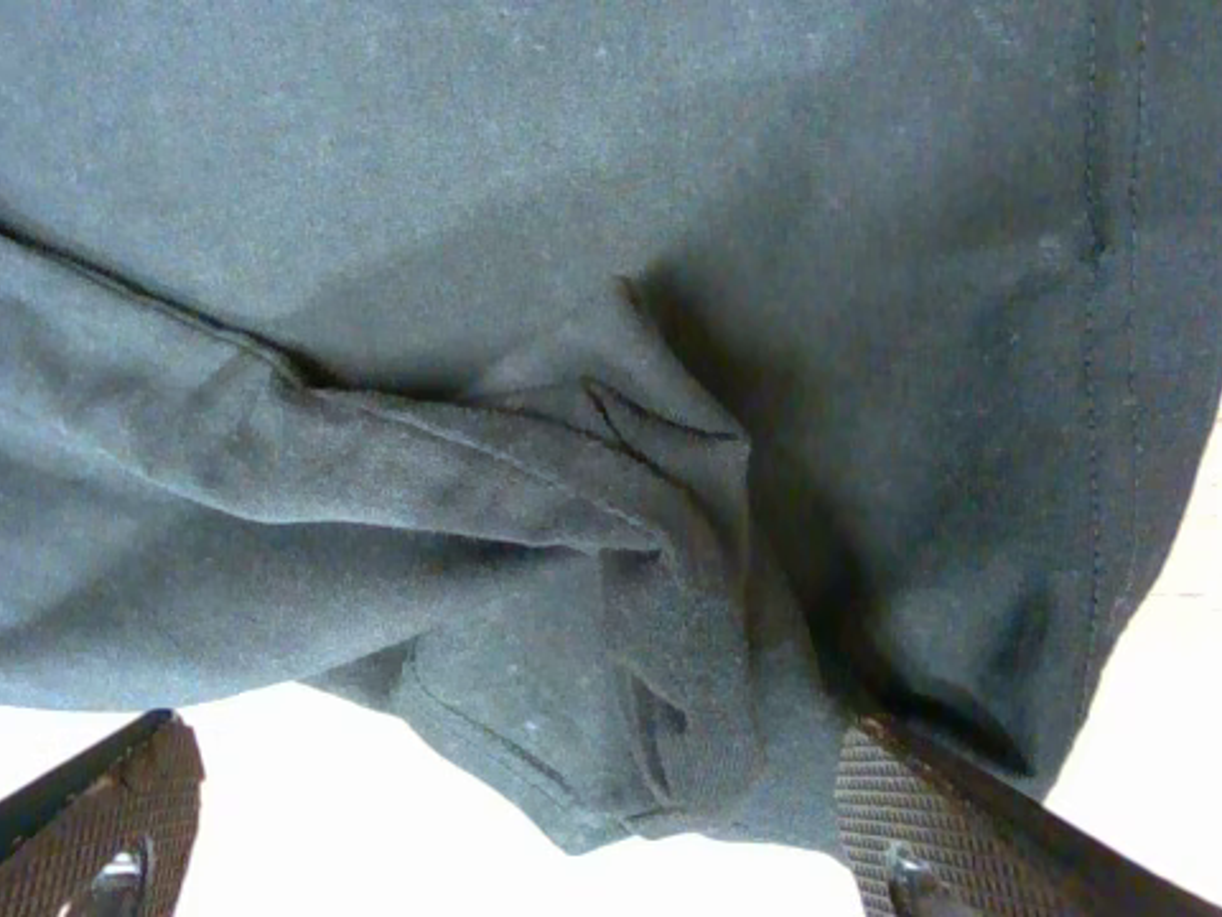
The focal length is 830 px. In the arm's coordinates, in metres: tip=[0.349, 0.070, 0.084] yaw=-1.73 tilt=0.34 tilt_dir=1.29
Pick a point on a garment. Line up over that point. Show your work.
Garment: at (566, 373)
Spot straight below the gripper: (642, 510)
Offset right in the image ≈ -0.020 m
Offset up in the image ≈ 0.021 m
Image right, in the arm's axes = (cos(yaw), sin(yaw)) = (cos(-1.73), sin(-1.73)) = (-0.159, -0.987)
Image up, in the arm's axes = (-sin(yaw), cos(yaw)) = (0.987, -0.159)
Move = offset right × image right + offset up × image up = -0.020 × (-0.159, -0.987) + 0.021 × (0.987, -0.159) = (0.024, 0.016) m
Goal = tip + move = (0.349, 0.070) + (0.024, 0.016) = (0.373, 0.086) m
Distance to move = √(0.024² + 0.016²) = 0.029 m
Lined up before the move (within 0.02 m)? 0.029 ≥ 0.02, so no
